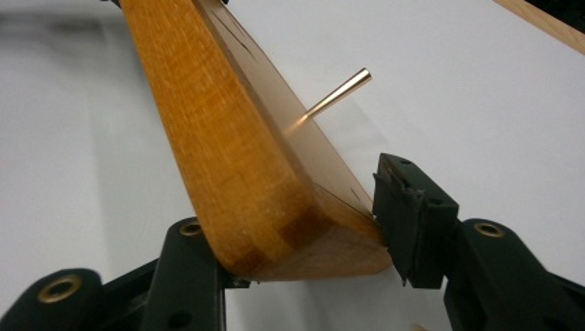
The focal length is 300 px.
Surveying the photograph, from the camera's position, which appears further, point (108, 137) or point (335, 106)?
point (335, 106)

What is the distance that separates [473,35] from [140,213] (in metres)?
0.322

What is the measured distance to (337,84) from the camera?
0.230 metres

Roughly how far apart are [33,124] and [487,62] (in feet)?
1.141

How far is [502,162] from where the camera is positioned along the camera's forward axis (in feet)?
0.640

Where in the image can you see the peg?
[338, 90]

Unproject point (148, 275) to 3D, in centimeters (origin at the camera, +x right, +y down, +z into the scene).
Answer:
(-3.1, 2.4, 6.5)

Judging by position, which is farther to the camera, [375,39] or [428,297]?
[375,39]

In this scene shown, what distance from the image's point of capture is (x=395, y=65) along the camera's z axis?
0.249 metres

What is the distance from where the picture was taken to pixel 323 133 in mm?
198

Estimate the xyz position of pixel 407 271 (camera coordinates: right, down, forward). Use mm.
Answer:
(30, 27, 76)

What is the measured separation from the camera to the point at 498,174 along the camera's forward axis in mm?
189

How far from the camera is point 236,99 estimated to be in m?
0.061

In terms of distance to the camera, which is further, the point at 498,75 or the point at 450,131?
the point at 498,75

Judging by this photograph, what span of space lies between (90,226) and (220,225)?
0.435ft

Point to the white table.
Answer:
[484, 104]

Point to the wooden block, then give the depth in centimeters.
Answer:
(276, 213), 5.2 centimeters

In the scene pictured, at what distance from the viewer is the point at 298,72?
9.27 inches

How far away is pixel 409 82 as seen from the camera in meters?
0.237
